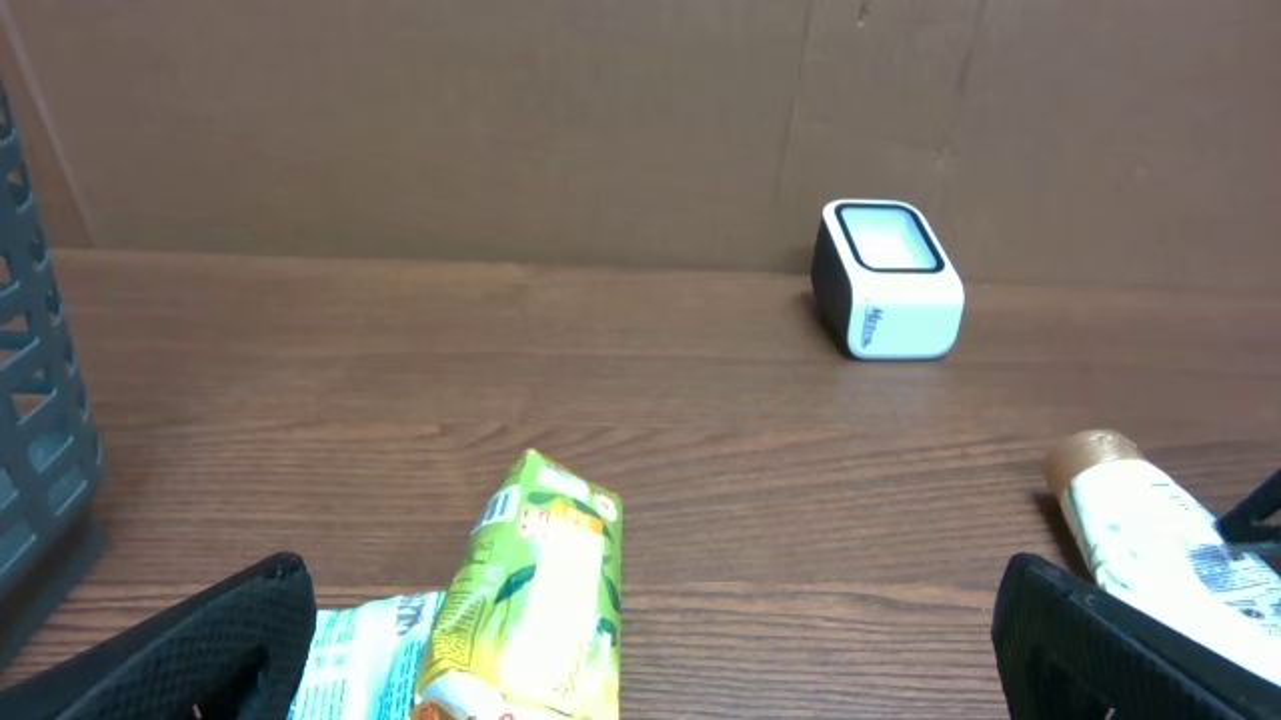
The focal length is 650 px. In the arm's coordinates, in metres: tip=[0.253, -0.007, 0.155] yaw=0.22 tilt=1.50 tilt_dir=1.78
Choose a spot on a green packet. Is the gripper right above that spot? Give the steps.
Green packet: pixel (523, 659)
Going straight down, the gripper lands: below the picture
Error right in the picture ≈ -0.030 m
Error up in the picture ≈ 0.074 m
Picture right, in the arm's axes = (cos(yaw), sin(yaw)) = (cos(0.22), sin(0.22)) = (0.976, 0.218)
Picture up, in the arm's axes = (-sin(yaw), cos(yaw)) = (-0.218, 0.976)
Move = error right × picture right + error up × picture up = -0.030 × (0.976, 0.218) + 0.074 × (-0.218, 0.976) = (-0.045, 0.066) m
New position = tip + move = (0.253, -0.007) + (-0.045, 0.066) = (0.208, 0.059) m
Length of the move = √((-0.045)² + 0.066²) = 0.080 m
Lined up (within 0.02 m)? 0.080 ≥ 0.02, so no
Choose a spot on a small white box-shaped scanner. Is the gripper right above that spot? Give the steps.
Small white box-shaped scanner: pixel (883, 273)
Going straight down, the gripper lands: below the picture
Error right in the picture ≈ 0.188 m
Error up in the picture ≈ 0.385 m
Picture right, in the arm's axes = (cos(yaw), sin(yaw)) = (cos(0.22), sin(0.22)) = (0.976, 0.218)
Picture up, in the arm's axes = (-sin(yaw), cos(yaw)) = (-0.218, 0.976)
Move = error right × picture right + error up × picture up = 0.188 × (0.976, 0.218) + 0.385 × (-0.218, 0.976) = (0.100, 0.417) m
New position = tip + move = (0.253, -0.007) + (0.100, 0.417) = (0.353, 0.410) m
Length of the move = √(0.100² + 0.417²) = 0.429 m
Lined up (within 0.02 m)? 0.429 ≥ 0.02, so no
